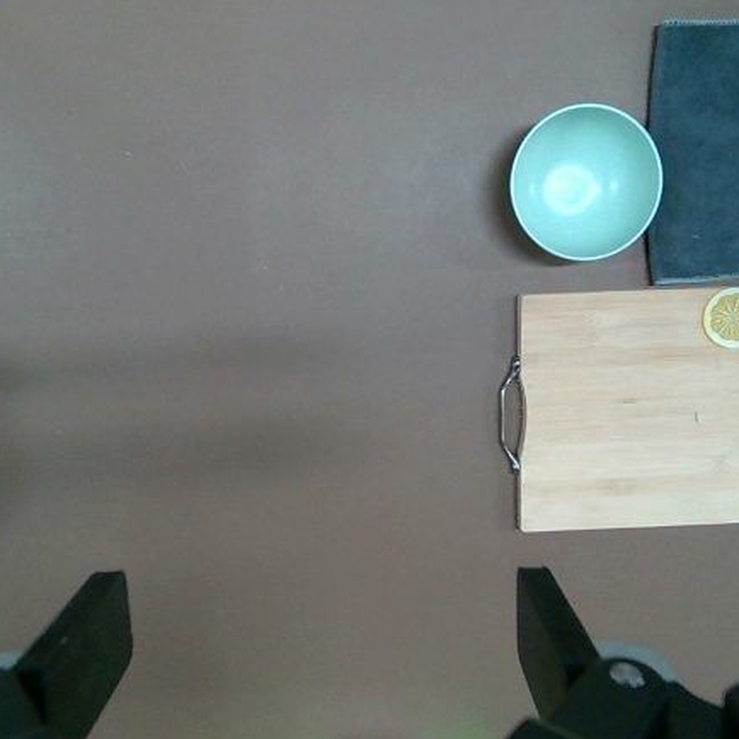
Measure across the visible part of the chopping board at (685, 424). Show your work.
Physical size: about 23.5 cm
Opposite edges: (683, 288), (687, 522)
Size in the image = sqrt((687 - 683)^2 + (522 - 288)^2) = 234 px
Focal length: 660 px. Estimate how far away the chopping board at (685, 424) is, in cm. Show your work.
Distance from the camera = focal length * physical size / size in the image = 660 * 23.5 / 234 = 66.3 cm
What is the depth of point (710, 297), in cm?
62.3
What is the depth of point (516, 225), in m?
0.62
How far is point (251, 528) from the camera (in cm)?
65.9
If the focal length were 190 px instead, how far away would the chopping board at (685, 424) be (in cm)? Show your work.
Distance from the camera = focal length * physical size / size in the image = 190 * 23.5 / 234 = 19.1 cm
